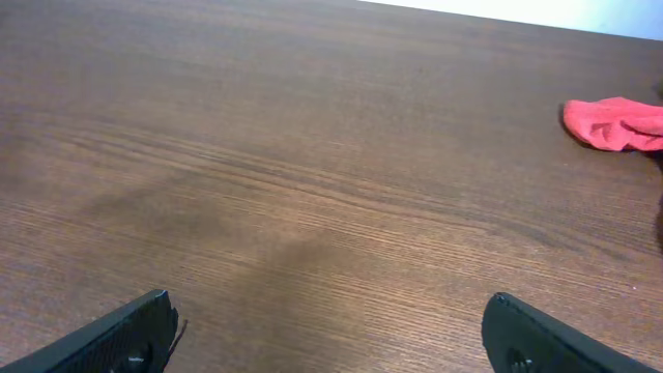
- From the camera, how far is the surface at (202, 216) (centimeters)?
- Around 26.1 cm.
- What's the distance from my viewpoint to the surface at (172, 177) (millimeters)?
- Approximately 285 mm.
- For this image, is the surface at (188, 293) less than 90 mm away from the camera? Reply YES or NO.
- NO
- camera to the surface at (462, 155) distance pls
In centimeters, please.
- 31.9 cm, roughly.
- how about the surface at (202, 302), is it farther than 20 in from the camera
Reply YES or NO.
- NO
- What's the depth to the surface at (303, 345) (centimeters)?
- Maybe 20.3 cm.
